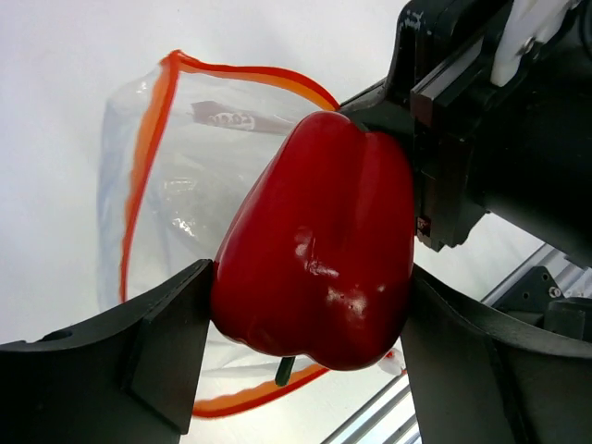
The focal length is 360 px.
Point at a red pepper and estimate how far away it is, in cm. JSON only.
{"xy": [319, 250], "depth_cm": 10.8}
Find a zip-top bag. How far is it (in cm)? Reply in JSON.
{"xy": [153, 176], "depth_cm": 34.8}
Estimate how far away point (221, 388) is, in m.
0.342
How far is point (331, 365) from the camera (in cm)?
11.0
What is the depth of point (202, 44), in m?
0.378
